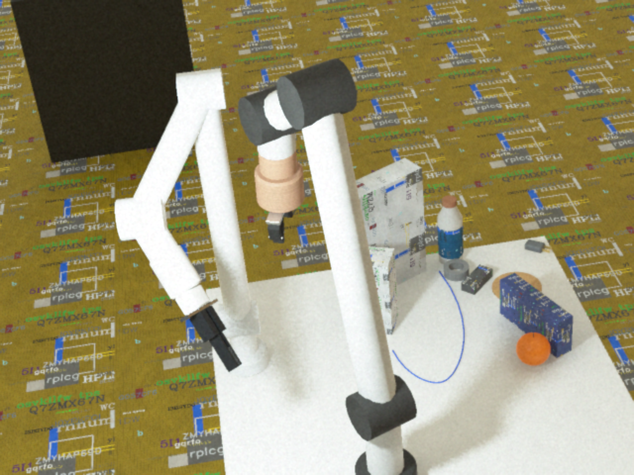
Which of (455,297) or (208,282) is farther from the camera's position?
(208,282)

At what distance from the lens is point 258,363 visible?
7.442ft

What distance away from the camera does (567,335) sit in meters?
2.227

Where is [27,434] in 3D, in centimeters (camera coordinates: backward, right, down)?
(-313.5, -77.4, 52.8)

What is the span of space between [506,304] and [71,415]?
4.562ft

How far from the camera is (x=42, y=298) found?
363.0 cm

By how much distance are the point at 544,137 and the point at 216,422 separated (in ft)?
5.616

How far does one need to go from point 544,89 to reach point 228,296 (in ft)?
8.381

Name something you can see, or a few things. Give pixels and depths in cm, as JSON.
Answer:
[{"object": "box", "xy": [476, 279], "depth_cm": 243.2}]

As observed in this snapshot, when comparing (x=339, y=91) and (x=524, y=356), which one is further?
(x=524, y=356)

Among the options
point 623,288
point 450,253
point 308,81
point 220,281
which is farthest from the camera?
point 623,288

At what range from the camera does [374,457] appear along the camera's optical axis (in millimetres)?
1961

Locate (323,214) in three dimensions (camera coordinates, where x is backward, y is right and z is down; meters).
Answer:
(-1.769, 0.010, -0.035)

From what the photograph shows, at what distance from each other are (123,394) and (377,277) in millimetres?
1219

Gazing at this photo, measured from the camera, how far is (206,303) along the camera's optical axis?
1.912 meters

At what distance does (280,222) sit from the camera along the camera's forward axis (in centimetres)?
195.0

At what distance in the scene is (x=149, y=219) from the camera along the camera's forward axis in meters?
1.886

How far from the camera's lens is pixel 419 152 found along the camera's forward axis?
4.134 m
